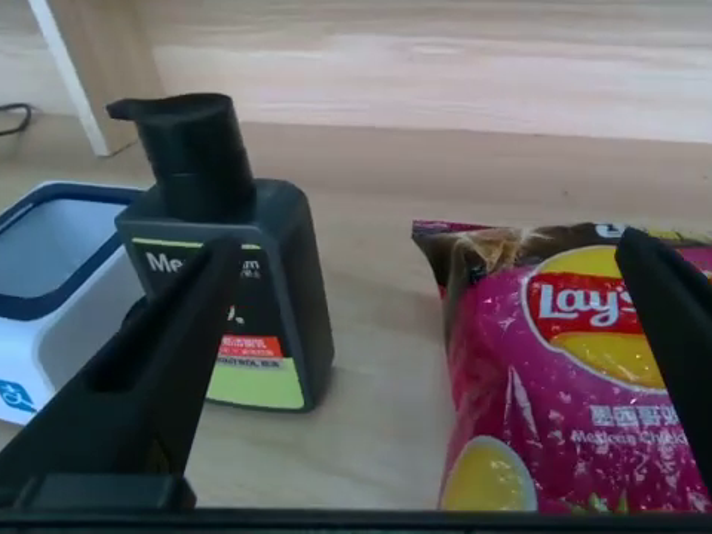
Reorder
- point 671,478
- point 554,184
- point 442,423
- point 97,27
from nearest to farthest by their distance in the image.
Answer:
point 671,478
point 442,423
point 554,184
point 97,27

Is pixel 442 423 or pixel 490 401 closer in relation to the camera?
pixel 490 401

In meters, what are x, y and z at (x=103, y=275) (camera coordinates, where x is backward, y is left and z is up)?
(-0.227, 0.113, -0.004)

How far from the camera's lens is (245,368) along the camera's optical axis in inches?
8.11

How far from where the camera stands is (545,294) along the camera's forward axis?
17.2cm

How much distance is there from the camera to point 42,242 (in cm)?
24.5

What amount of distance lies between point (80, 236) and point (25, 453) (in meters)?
0.200

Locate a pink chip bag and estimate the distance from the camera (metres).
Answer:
(564, 386), 0.144 metres

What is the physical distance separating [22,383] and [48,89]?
492 millimetres

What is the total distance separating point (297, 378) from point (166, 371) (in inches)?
4.87

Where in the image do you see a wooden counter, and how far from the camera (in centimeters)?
(546,172), 35.2 centimeters

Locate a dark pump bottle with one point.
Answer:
(279, 282)

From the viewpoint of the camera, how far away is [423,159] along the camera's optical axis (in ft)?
1.235

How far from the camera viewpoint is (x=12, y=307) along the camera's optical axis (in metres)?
0.210

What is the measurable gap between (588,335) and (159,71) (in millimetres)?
494

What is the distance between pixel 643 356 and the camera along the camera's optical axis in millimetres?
147

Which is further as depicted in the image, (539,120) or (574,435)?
(539,120)

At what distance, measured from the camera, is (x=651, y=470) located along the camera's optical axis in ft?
0.406

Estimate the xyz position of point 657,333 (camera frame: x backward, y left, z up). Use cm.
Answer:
(-9.6, -6.3, -1.4)

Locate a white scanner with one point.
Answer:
[12,282]

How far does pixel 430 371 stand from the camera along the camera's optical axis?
223 mm
